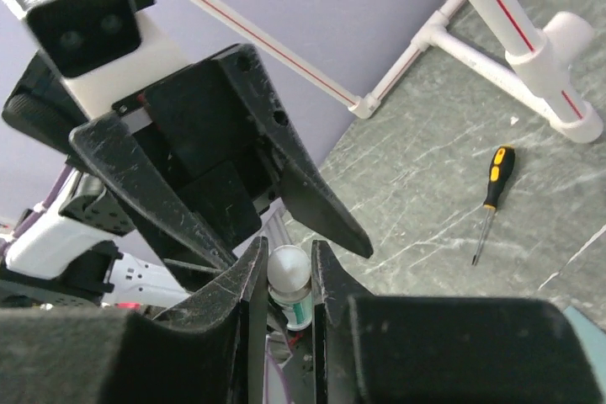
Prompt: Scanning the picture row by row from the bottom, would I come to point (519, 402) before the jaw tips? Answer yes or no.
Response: yes

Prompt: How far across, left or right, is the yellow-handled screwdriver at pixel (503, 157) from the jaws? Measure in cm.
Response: right 25.2 centimeters

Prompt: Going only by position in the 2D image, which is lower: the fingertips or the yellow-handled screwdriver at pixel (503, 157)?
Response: the fingertips

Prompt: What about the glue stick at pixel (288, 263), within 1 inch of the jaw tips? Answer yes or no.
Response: yes

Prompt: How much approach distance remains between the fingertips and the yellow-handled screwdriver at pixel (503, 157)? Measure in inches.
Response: approx. 10.1 inches

